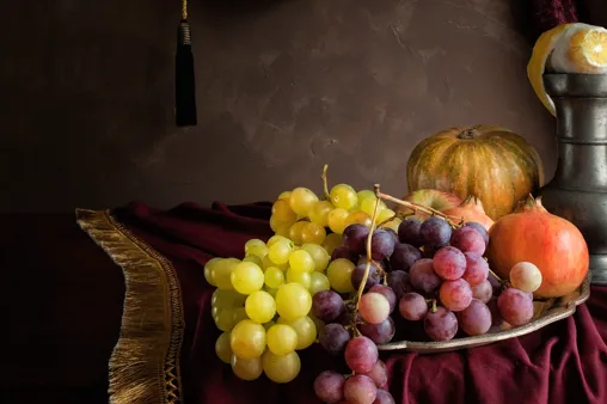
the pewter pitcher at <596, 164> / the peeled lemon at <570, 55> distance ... 4.1 inches.
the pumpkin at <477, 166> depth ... 51.3 inches.
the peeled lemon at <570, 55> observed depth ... 45.6 inches.
